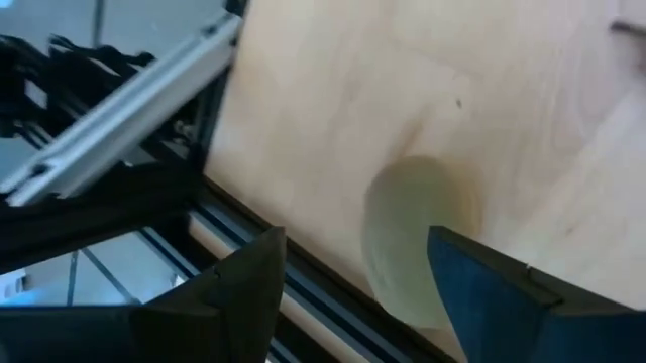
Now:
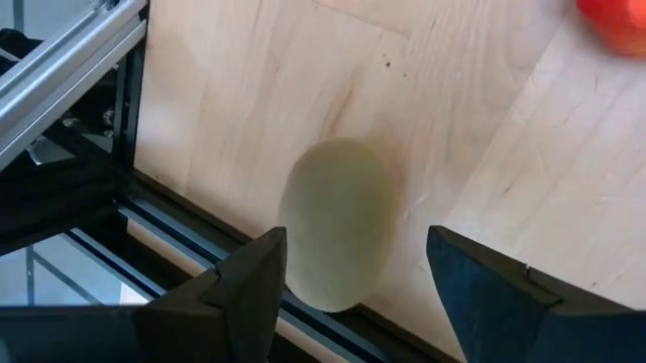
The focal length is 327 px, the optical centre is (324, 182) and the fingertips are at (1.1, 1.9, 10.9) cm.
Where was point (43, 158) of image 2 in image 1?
[133, 161]
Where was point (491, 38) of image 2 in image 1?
[563, 89]
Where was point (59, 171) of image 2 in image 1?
[143, 173]
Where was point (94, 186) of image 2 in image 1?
[170, 188]
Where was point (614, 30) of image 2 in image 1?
out of view
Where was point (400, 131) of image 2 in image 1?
[469, 162]
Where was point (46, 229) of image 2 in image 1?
[123, 226]
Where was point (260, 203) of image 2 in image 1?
[321, 215]
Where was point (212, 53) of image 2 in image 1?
[292, 80]
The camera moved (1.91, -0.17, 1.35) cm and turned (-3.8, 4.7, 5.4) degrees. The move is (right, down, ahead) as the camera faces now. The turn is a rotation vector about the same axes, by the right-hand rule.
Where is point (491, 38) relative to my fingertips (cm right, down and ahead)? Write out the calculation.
In image 1: (563, 89)
Lens distortion: small
Corrected for the turn = (563, 89) rotated by (3.8, -4.7, -5.4) degrees = (519, 50)
Disparity in x = 519 - 491 = 28 px
Pixels from centre = 519 - 324 = 195 px
Depth = (focal length * move right - pixels from centre * move ahead) / disparity = (327 * 1.91 - 195 * 1.35) / 28 = (624.57 - 263.25) / 28 = 361.32 / 28 = 12.9 cm
Right of the camera: about 6.7 cm
Down from the camera: about -5.8 cm
Offset = (right, down, depth) - fingertips = (6.7, -5.8, 12.9) - (1.1, 1.9, 10.9) = (5.6, -7.7, 2.0) cm
Between the fingers? no
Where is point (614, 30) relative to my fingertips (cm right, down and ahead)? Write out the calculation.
In image 1: out of view, so can't triangulate
Depth: about 9.9 cm
Right of the camera: about 8.9 cm
Down from the camera: about -4.7 cm
Offset = (right, down, depth) - fingertips = (8.9, -4.7, 9.9) - (1.1, 1.9, 10.9) = (7.8, -6.6, -1.0) cm
Between the fingers? no
